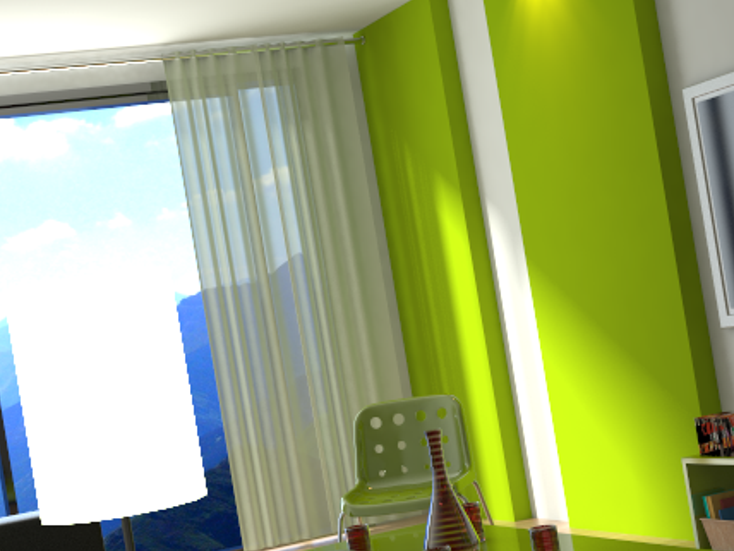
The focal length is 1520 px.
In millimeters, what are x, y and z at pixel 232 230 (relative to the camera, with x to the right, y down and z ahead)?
(-693, -229, 7814)

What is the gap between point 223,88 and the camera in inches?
310

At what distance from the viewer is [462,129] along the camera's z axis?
753 centimetres

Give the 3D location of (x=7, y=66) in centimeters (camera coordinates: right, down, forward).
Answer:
(-178, -104, 752)

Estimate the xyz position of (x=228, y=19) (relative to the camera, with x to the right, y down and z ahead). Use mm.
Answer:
(-670, -1236, 7399)

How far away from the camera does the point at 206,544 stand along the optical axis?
44.9 ft

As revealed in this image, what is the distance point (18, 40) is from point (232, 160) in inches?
52.0

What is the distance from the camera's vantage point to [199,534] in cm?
1369

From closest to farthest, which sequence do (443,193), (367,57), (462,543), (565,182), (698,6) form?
(462,543) < (698,6) < (565,182) < (443,193) < (367,57)

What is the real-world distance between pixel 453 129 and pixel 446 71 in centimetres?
29

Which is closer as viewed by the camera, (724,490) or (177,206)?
(724,490)

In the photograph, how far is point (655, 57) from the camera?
6.09 meters

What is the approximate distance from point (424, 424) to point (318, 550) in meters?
1.06

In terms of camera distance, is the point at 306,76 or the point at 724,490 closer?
the point at 724,490

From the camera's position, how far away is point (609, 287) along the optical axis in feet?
21.2

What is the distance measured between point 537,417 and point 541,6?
196 centimetres

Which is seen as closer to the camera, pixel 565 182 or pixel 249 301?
pixel 565 182

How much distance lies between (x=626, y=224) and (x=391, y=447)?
133 cm

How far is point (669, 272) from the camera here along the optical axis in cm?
608

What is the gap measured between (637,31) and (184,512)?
28.4 ft

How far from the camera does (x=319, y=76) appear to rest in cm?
808

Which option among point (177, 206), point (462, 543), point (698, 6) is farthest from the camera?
point (177, 206)

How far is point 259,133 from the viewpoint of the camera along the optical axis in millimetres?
7907
